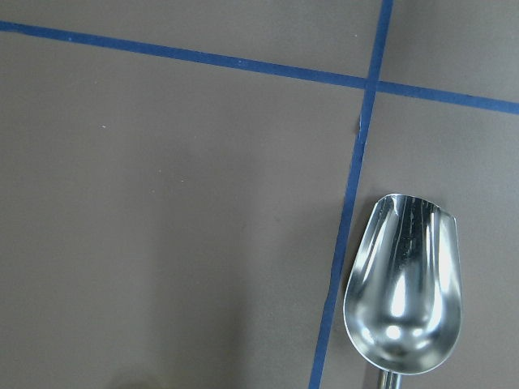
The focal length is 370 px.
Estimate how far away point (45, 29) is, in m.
0.358
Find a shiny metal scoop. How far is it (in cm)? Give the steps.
Location: (402, 299)
Opposite edges: (402, 194), (402, 374)
Span in the image = 374 - 194 = 180 px
True span: about 15.3 cm
Distance from the camera = focal length * true span / span in the image = 370 * 15.3 / 180 = 31.4 cm
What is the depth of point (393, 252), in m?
0.335
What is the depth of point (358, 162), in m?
0.348
